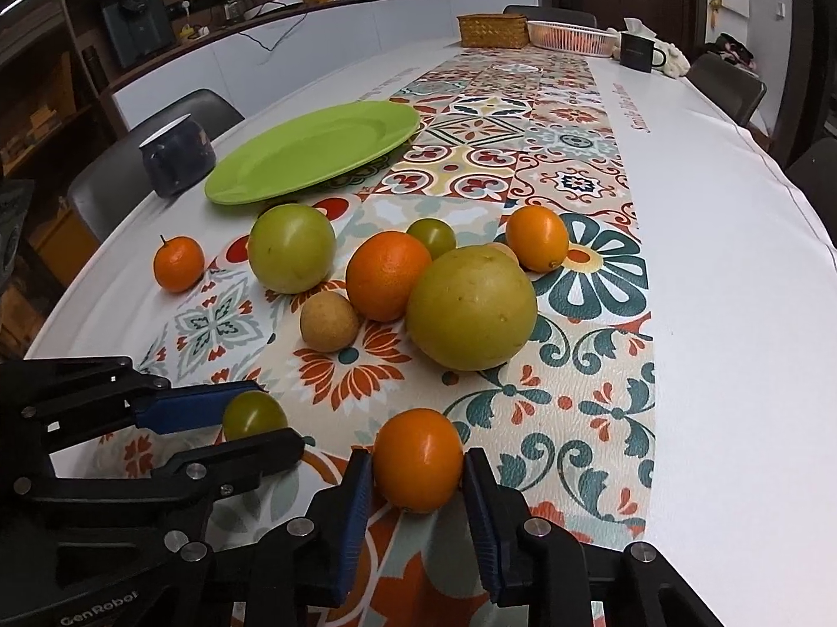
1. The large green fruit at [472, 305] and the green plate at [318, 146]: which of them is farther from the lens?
The green plate is farther.
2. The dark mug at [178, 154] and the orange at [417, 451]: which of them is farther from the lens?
The dark mug is farther.
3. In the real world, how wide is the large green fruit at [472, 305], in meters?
0.048 meters
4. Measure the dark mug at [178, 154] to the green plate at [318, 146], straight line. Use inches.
Around 7.1 inches.
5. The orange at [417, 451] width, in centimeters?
Looks like 2.9 centimeters.
